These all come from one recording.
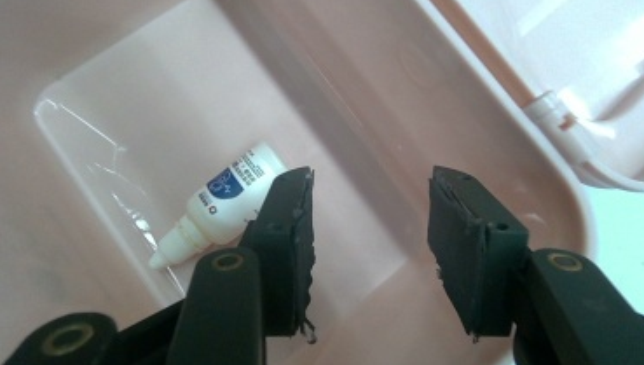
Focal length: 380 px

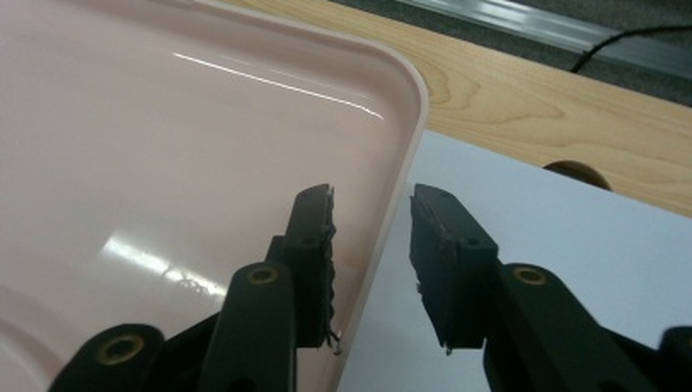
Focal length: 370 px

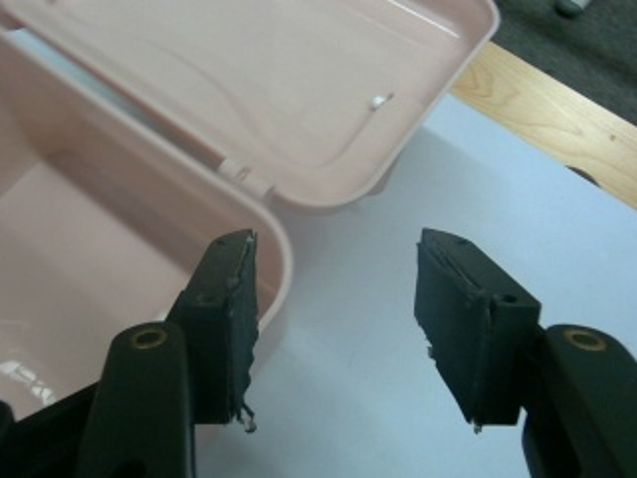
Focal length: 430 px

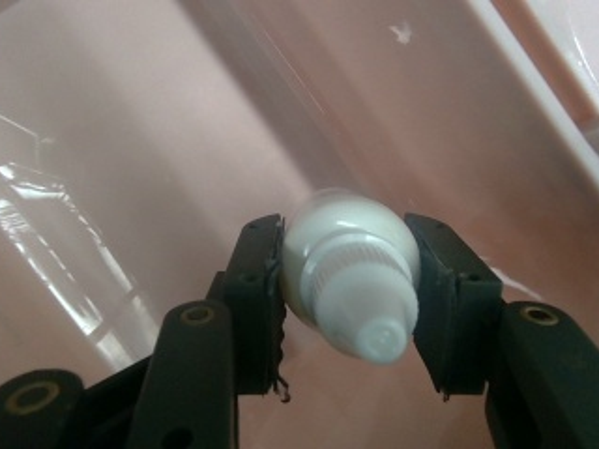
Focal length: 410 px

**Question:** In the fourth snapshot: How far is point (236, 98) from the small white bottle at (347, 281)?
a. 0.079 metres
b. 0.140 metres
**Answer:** b.

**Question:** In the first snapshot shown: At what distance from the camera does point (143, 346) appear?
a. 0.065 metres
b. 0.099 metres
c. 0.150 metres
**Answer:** a.

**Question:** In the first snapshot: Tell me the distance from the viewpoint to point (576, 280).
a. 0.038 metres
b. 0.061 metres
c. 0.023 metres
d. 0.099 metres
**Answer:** b.

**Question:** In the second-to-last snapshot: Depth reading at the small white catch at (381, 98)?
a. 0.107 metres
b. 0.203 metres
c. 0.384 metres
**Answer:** b.

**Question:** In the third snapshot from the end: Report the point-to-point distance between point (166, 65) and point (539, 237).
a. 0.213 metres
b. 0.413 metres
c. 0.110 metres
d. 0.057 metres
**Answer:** a.

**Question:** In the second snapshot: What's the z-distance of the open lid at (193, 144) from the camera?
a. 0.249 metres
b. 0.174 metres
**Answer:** b.

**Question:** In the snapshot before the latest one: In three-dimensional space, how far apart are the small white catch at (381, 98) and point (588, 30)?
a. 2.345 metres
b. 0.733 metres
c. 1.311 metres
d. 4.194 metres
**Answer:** c.

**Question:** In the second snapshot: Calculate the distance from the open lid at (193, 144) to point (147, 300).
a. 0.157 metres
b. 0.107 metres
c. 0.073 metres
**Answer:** c.

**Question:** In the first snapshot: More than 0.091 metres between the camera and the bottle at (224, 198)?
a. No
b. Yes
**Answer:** b.

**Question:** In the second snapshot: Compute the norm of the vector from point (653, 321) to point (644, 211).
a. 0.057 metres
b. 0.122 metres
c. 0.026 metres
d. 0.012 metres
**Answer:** a.

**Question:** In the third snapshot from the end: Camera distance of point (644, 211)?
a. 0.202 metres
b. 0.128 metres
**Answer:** a.

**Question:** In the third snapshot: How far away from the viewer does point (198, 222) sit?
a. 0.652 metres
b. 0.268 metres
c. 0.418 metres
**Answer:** b.

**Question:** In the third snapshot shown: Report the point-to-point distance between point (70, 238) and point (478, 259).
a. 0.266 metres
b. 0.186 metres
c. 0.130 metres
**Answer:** a.

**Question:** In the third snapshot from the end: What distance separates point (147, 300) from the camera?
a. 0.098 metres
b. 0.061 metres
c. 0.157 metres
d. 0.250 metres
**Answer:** c.

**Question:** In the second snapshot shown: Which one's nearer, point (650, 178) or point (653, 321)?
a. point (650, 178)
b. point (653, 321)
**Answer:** b.

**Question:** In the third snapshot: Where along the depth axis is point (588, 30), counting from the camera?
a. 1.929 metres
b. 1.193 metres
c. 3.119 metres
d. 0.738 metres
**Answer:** b.

